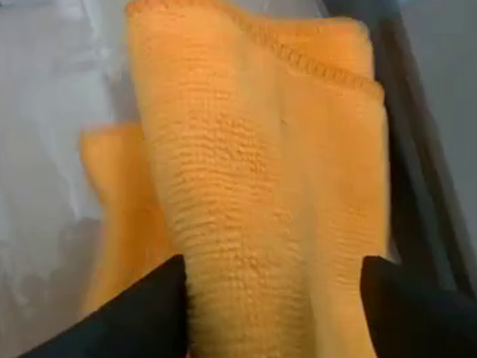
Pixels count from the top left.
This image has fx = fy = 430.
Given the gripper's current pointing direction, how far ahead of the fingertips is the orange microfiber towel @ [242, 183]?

0.8 cm along the approach axis.

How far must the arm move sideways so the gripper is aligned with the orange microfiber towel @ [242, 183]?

From here, 0.7 cm to the left.

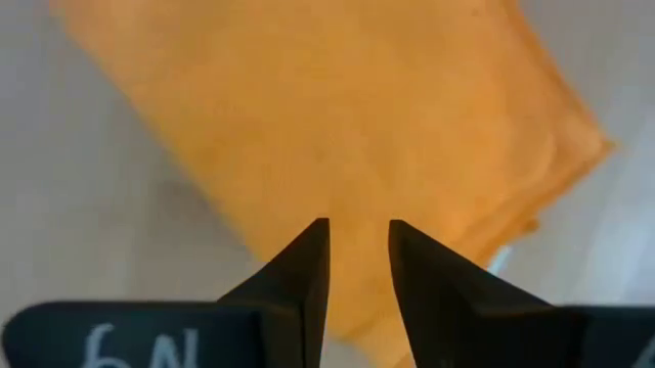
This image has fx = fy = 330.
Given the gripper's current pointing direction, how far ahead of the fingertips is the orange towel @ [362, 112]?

6.6 cm along the approach axis.

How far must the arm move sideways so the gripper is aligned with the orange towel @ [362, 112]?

From here, 0.6 cm to the right.

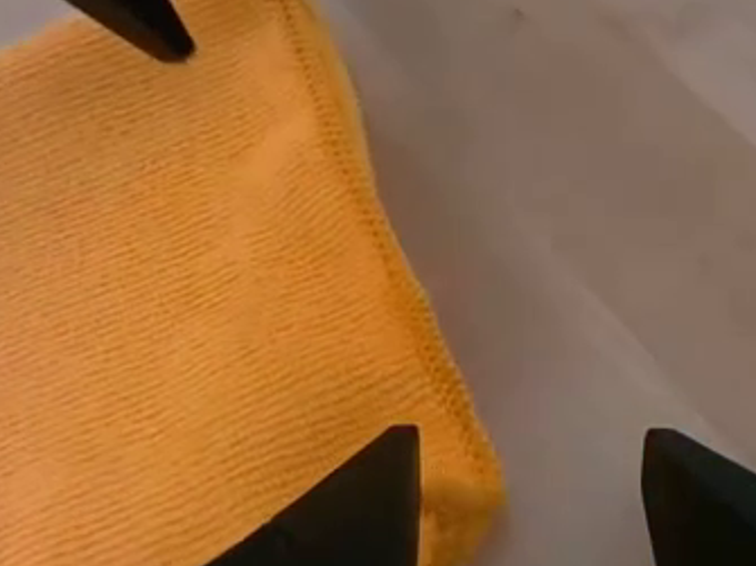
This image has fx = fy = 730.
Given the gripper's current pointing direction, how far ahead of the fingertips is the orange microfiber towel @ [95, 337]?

4.5 cm along the approach axis.

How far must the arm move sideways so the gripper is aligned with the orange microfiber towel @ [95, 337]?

From here, 9.0 cm to the left.

